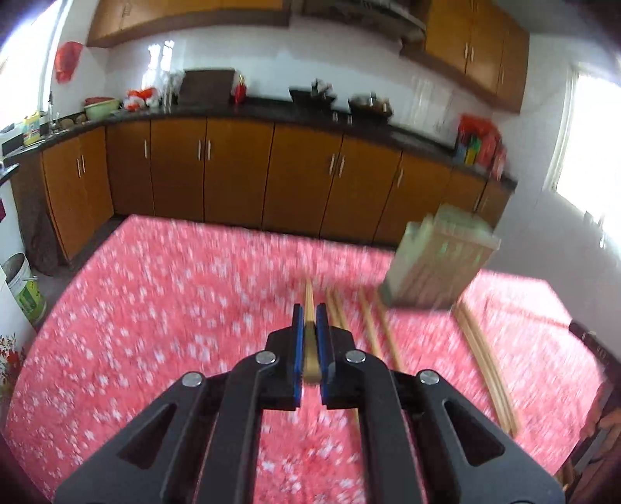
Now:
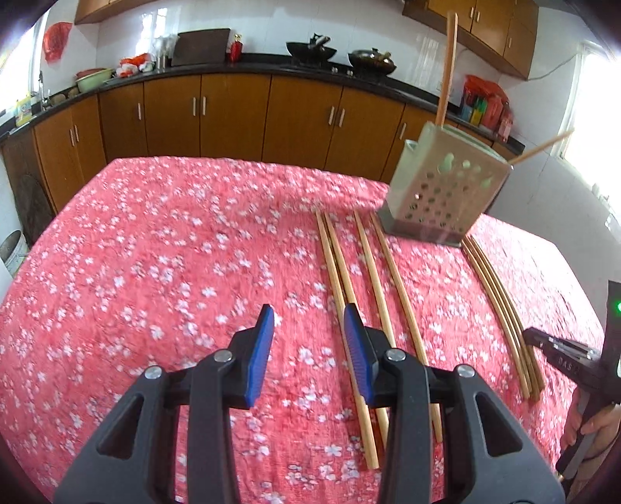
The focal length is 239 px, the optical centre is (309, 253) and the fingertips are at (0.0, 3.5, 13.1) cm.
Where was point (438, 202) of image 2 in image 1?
[433, 279]
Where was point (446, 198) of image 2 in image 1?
[440, 276]
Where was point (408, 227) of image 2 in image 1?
[406, 301]
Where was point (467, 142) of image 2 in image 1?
[461, 229]
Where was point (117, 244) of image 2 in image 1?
[151, 319]
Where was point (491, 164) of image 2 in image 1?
[482, 246]
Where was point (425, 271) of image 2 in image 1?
[419, 339]
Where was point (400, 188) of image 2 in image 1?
[400, 272]
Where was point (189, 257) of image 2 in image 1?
[221, 337]
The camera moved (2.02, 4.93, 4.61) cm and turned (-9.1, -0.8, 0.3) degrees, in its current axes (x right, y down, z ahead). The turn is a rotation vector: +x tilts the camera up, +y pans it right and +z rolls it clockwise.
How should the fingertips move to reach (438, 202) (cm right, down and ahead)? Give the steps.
Match in image 1: (433, 279)
Lens distortion: too large to triangulate
Depth: about 24.7 cm
Right of the camera: about 15.2 cm
Down from the camera: about -6.0 cm
From the fingertips = (right, down, depth) - fingertips = (15.2, -6.0, 24.7) - (0.0, 3.5, 13.1) = (15.2, -9.5, 11.6) cm
Between the fingers? no
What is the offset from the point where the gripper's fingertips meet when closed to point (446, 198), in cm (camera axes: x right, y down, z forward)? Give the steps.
Match in image 1: (440, 276)
Lens distortion: too large to triangulate
Depth: about 24.3 cm
Right of the camera: about 16.0 cm
Down from the camera: about -6.4 cm
From the fingertips = (right, down, depth) - fingertips = (16.0, -6.4, 24.3) - (0.0, 3.5, 13.1) = (16.0, -9.9, 11.2) cm
Between the fingers? no
